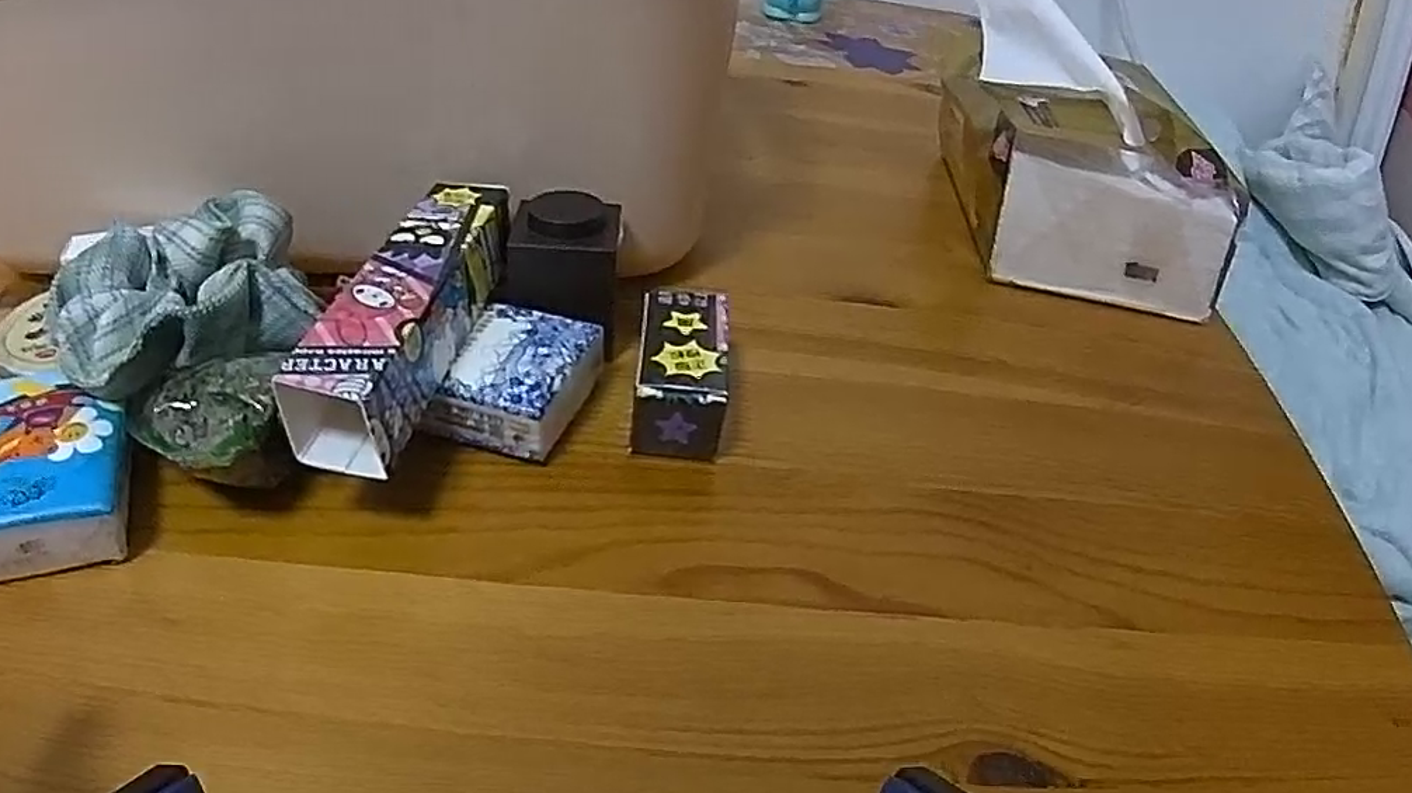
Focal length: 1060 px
<question>Exceeds 2 inches in width: the blue patterned box located at (522, 374)?
1: No 2: Yes</question>
<answer>1</answer>
<question>How wide should I open the fingers to get around the star-printed box located at (678, 411)?
1: 2.0 inches 2: 0.9 inches</question>
<answer>2</answer>
<question>Which lies at a shorter distance from the camera: the tissue box located at (40, 500) or the cloth located at (141, 271)?
1: the tissue box 2: the cloth</question>
<answer>1</answer>
